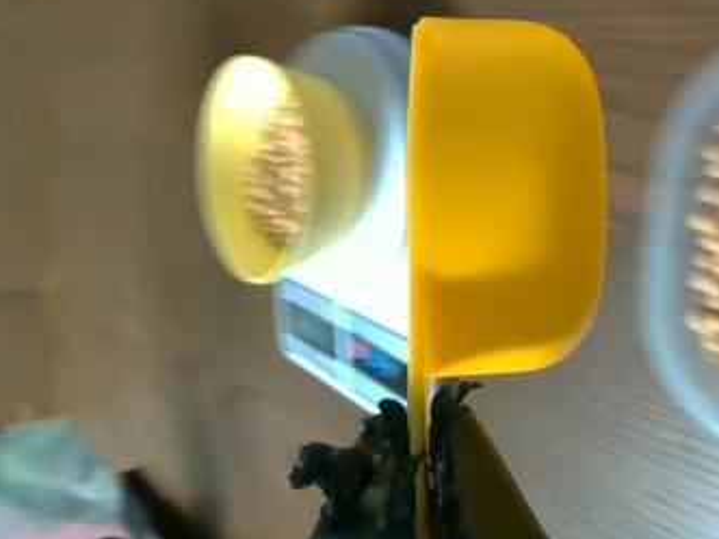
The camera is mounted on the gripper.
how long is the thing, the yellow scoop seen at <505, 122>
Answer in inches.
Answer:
2.1
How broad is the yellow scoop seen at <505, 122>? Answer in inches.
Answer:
1.2
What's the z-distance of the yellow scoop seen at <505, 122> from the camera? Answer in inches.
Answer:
4.0
